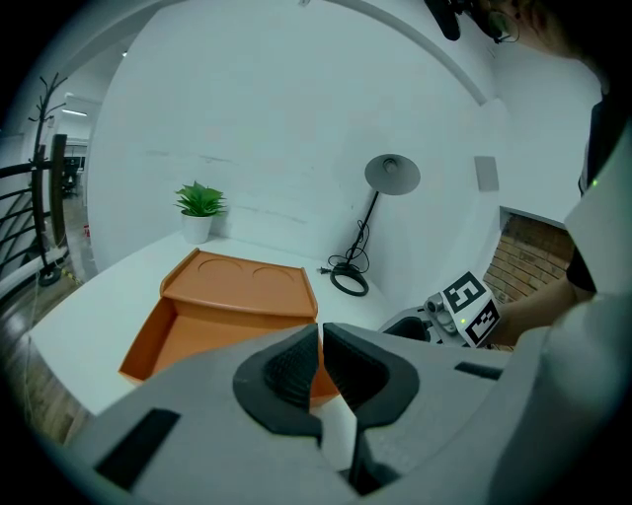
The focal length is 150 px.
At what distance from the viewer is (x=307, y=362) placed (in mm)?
85

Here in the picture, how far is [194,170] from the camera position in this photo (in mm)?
438

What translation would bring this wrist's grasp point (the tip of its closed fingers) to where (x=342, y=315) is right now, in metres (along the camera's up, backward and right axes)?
(-0.109, -0.247, 0.054)

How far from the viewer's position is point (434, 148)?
1.758ft

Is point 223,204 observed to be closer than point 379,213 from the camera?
Yes

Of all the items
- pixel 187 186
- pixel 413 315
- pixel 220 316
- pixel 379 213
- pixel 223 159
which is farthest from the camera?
pixel 379 213

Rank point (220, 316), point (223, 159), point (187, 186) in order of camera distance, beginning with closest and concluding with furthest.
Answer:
point (220, 316) < point (187, 186) < point (223, 159)

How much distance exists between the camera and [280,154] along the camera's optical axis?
1.572ft

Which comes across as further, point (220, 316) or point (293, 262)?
point (293, 262)

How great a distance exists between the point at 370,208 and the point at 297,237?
1.014 feet

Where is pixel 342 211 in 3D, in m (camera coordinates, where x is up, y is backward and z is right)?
(0.162, -0.593, 0.101)

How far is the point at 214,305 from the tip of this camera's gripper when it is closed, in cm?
17.0

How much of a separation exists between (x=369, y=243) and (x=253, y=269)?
518mm

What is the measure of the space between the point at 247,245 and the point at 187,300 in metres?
0.411

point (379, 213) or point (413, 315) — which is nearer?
point (413, 315)

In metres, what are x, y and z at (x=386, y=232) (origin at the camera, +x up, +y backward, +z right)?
(0.086, -0.640, 0.314)

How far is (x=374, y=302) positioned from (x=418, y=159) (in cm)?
66.3

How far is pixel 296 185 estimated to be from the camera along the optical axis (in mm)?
531

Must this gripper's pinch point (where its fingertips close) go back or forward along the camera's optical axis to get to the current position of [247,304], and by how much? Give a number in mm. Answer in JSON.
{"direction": "forward", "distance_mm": 96}

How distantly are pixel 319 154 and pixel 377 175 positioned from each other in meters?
0.258

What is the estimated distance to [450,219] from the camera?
2.035 ft

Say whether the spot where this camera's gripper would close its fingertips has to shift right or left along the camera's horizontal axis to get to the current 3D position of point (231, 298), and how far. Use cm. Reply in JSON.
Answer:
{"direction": "left", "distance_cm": 13.9}

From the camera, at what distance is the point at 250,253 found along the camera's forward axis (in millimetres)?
501

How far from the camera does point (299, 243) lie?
0.615 meters

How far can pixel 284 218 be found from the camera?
569mm

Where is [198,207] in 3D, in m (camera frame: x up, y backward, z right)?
(0.138, -0.390, -0.375)

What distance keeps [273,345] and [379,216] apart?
64.9cm
